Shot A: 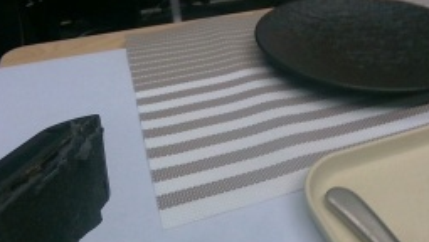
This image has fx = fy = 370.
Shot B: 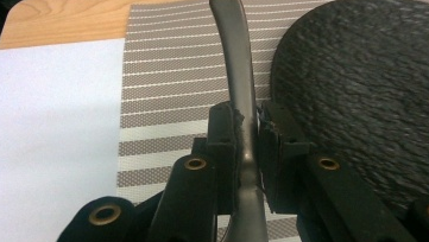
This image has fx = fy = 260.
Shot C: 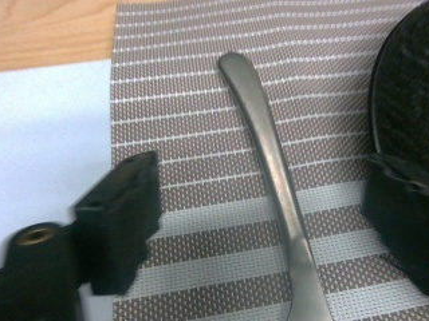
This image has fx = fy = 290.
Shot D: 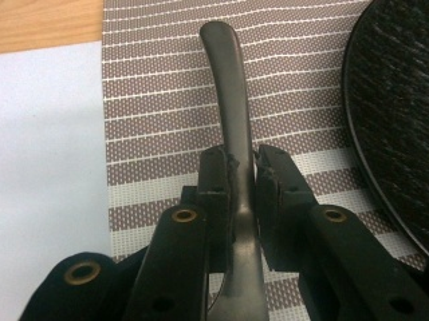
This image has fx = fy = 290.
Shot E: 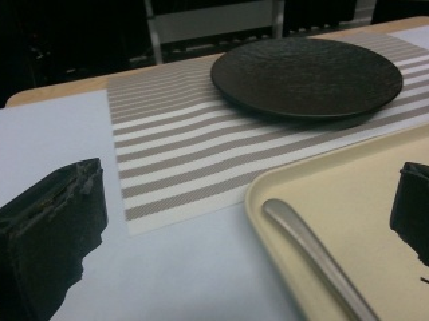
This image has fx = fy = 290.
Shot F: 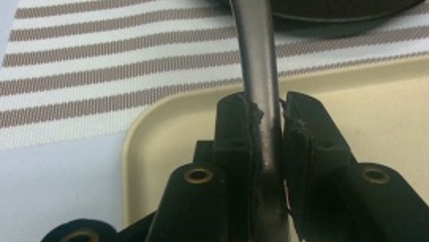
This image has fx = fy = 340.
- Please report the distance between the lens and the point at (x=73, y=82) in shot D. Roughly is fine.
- 0.17 m
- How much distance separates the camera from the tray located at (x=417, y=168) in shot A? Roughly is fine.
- 0.22 m
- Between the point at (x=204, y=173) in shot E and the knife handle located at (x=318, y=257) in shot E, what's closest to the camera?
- the knife handle located at (x=318, y=257) in shot E
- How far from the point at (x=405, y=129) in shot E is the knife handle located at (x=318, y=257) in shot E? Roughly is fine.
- 0.15 m
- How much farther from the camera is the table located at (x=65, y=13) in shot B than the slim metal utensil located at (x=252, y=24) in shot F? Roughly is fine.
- 0.17 m
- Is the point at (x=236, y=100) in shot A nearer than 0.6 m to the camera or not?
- yep
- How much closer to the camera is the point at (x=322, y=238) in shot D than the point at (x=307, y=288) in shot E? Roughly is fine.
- 0.09 m
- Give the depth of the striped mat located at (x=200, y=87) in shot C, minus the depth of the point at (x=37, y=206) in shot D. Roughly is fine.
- 0.02 m
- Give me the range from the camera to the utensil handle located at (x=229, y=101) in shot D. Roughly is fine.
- 0.12 m
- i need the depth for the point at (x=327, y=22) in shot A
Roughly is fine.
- 0.39 m
